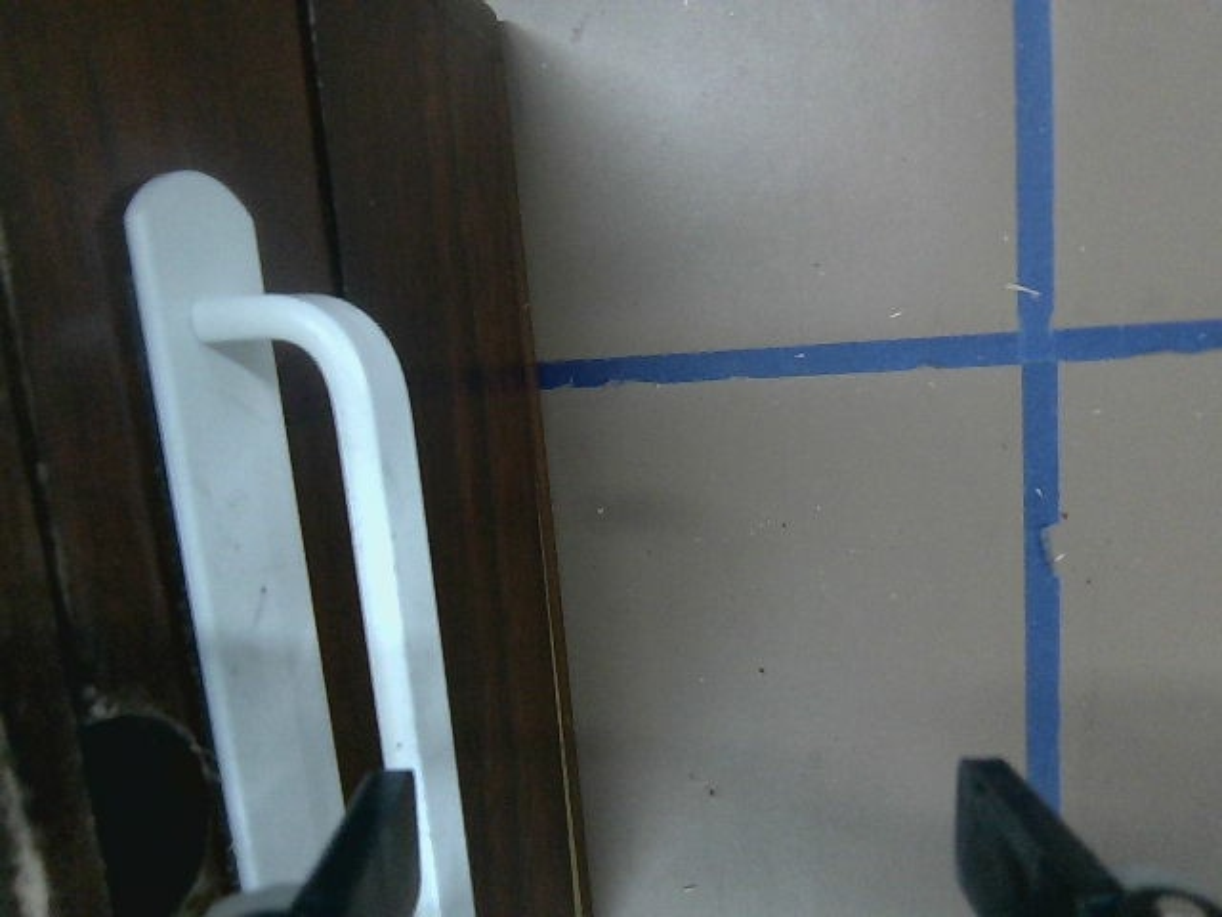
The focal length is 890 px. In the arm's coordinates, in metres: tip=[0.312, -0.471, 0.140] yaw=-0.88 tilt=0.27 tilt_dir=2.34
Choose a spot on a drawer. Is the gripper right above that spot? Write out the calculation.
Drawer: at (428, 287)
Where the gripper would land: (769, 578)
Error right in the picture ≈ -0.079 m
Error up in the picture ≈ 0.095 m
Picture right, in the arm's axes = (cos(yaw), sin(yaw)) = (cos(-0.88), sin(-0.88)) = (0.637, -0.771)
Picture up, in the arm's axes = (-sin(yaw), cos(yaw)) = (0.771, 0.637)
Move = error right * picture right + error up * picture up = -0.079 * (0.637, -0.771) + 0.095 * (0.771, 0.637) = (0.023, 0.121) m
Target = tip + move = (0.312, -0.471) + (0.023, 0.121) = (0.335, -0.350) m
Length of the move = sqrt(0.023^2 + 0.121^2) = 0.123 m
Lined up (within 0.02 m)? 0.123 >= 0.02, so no
